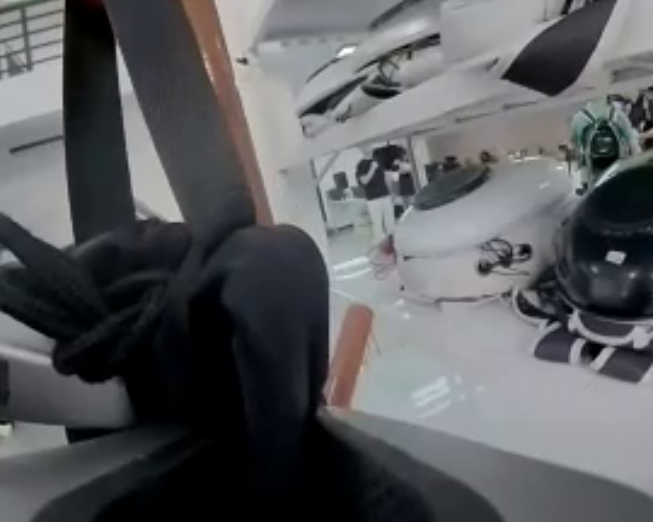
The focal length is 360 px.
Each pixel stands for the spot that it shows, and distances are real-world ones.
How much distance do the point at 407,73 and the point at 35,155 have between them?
3.772 m

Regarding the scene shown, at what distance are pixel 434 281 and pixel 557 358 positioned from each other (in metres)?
0.309

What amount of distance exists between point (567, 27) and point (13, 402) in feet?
1.481

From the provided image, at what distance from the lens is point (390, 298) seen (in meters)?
0.984

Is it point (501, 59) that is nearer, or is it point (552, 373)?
point (501, 59)

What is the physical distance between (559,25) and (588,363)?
44.3 cm

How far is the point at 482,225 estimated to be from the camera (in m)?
0.729

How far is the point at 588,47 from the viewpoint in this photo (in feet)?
0.858

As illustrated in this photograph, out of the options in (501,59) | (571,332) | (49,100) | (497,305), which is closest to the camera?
(501,59)

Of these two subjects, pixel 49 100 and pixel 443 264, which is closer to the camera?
pixel 443 264

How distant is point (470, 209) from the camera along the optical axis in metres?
0.742

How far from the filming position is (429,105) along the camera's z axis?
0.514 m

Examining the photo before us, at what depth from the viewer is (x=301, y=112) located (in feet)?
3.675

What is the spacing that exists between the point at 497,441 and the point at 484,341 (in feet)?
0.807

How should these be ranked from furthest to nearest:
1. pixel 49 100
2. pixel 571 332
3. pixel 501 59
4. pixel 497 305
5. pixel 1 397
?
1. pixel 49 100
2. pixel 497 305
3. pixel 571 332
4. pixel 501 59
5. pixel 1 397

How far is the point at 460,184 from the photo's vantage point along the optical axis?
78.7 cm

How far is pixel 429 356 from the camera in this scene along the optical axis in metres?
0.682

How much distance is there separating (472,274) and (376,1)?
95.1cm

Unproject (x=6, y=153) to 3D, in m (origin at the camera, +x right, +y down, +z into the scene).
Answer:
(-3.114, -1.014, 2.660)

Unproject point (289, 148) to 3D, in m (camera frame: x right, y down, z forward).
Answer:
(-0.129, -0.403, 1.266)

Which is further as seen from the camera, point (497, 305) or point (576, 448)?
point (497, 305)

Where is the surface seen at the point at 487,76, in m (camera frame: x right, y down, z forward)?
(0.178, -0.193, 0.356)

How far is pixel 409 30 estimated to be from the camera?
679 millimetres
